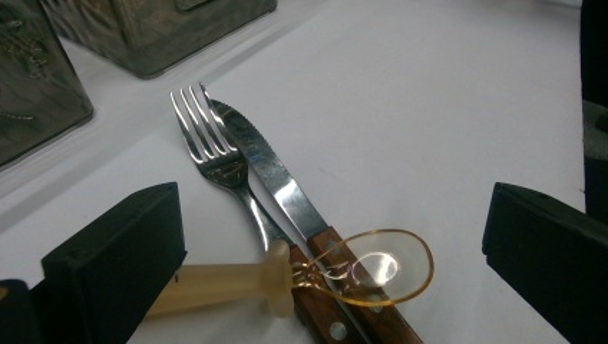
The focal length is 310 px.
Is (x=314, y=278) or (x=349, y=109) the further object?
(x=349, y=109)

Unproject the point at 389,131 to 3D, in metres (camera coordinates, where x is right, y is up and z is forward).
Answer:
(0.053, 0.026, 0.194)

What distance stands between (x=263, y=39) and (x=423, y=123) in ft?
0.462

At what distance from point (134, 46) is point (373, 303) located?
189 millimetres

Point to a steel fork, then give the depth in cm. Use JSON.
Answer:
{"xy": [215, 154], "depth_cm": 16.3}

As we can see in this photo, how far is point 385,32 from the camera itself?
278mm

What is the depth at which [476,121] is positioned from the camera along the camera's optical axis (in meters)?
0.210

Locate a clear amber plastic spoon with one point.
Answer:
(380, 264)

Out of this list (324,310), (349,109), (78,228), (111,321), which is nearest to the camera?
(111,321)

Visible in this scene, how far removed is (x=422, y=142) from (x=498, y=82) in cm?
11.1

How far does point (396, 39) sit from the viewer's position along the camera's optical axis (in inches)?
10.66

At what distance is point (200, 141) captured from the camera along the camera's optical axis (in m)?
0.167

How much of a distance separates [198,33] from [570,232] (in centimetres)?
22.7

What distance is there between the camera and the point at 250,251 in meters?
0.135

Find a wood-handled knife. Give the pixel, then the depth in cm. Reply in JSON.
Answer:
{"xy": [280, 187], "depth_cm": 15.2}

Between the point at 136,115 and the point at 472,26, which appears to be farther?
the point at 472,26

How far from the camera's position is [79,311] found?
0.176 ft

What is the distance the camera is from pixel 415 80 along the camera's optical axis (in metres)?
0.233

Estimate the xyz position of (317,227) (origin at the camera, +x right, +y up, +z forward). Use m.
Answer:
(0.006, -0.024, 0.139)

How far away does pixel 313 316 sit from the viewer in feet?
0.364
